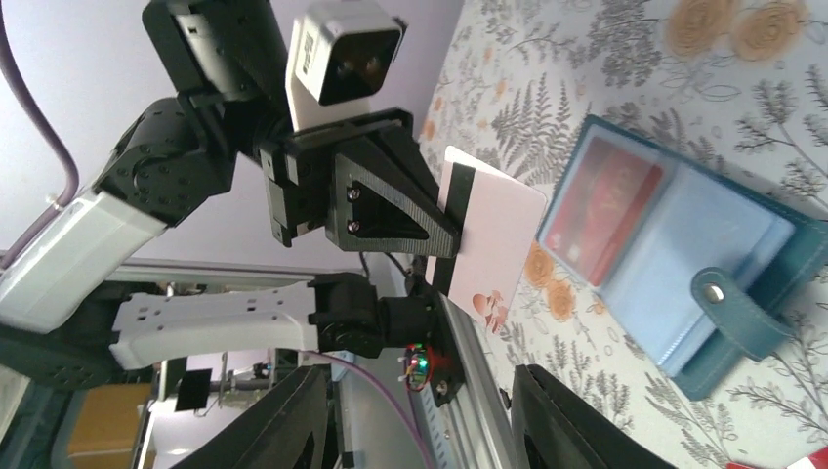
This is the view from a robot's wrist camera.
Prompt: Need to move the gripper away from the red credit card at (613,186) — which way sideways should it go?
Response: left

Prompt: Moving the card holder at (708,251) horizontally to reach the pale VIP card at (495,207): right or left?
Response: left

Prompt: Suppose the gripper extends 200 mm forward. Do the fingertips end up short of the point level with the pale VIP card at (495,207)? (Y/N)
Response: N

